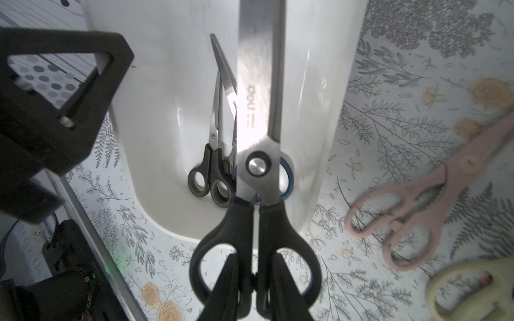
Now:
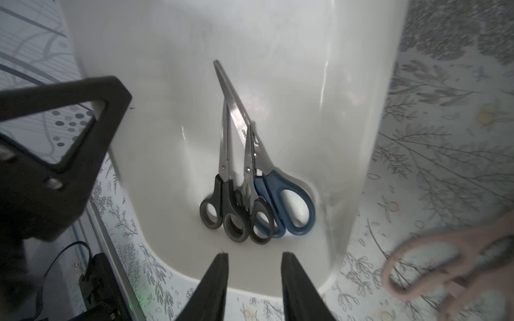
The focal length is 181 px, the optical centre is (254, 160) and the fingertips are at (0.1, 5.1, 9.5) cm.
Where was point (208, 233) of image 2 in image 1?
[195, 200]
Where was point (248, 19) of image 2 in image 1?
out of view
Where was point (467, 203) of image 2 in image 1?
[410, 163]
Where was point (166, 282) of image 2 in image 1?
[147, 243]
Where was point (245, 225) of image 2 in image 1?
[231, 191]
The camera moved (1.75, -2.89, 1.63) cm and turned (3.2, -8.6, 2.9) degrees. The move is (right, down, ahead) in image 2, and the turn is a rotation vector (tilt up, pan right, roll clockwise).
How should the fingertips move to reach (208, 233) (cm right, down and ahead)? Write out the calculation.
In image 1: (195, 200)
Lens distortion: small, but non-square pixels can throw off triangulation
Depth by eye: about 20.3 cm
Right of the camera: about -5.1 cm
Down from the camera: about 7.6 cm
Offset = (right, down, depth) - fingertips = (-5.1, 7.6, 20.3) - (0.1, 5.1, 9.5) = (-5.2, 2.5, 10.8) cm
Would closing now pinch that exact spot? no
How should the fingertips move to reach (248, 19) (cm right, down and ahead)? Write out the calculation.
In image 1: out of view, so can't triangulate
Depth by eye: about 13.0 cm
Right of the camera: about -0.4 cm
Down from the camera: about -9.5 cm
Offset = (right, down, depth) - fingertips = (-0.4, -9.5, 13.0) - (0.1, 5.1, 9.5) = (-0.5, -14.6, 3.5) cm
Would closing now pinch that exact spot? no
